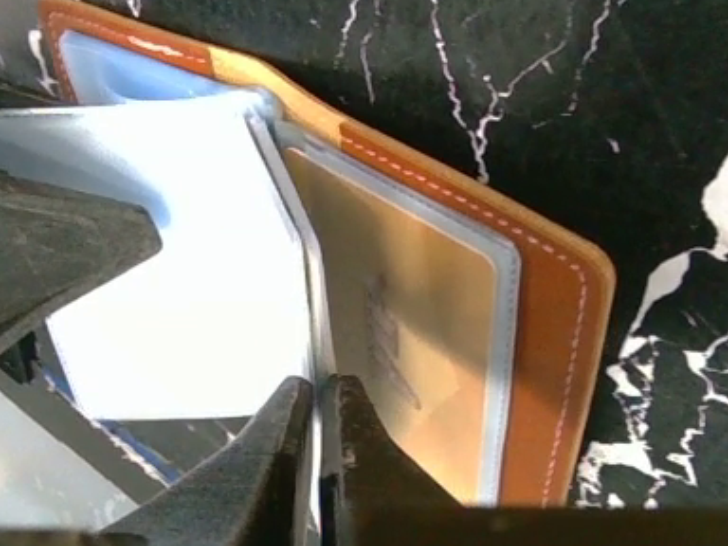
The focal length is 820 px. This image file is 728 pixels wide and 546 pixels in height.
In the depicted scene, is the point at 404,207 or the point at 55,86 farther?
the point at 55,86

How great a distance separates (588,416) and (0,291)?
0.408ft

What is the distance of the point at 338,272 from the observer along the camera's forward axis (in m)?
0.187

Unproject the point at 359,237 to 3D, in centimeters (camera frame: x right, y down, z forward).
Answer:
(-0.1, -0.7, 17.6)

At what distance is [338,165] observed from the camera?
0.549ft

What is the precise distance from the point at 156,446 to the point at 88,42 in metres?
0.189

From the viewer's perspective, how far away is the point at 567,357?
0.157 m

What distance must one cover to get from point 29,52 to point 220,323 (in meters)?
0.093

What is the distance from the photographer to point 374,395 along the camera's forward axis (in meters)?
0.202

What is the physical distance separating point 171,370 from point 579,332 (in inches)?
4.33

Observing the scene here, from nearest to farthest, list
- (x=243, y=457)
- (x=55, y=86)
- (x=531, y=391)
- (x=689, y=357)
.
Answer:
(x=243, y=457)
(x=689, y=357)
(x=531, y=391)
(x=55, y=86)

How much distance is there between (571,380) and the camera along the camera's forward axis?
16.0 centimetres

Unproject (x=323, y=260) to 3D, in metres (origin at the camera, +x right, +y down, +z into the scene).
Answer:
(-0.009, -0.003, 0.188)

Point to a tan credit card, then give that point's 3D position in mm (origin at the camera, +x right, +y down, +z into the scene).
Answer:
(406, 325), at (9, 12, 181)

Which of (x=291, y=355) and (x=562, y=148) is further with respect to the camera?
(x=291, y=355)

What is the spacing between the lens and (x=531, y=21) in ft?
0.425

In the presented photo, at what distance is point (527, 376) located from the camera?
16.6 cm

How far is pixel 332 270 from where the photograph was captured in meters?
0.188
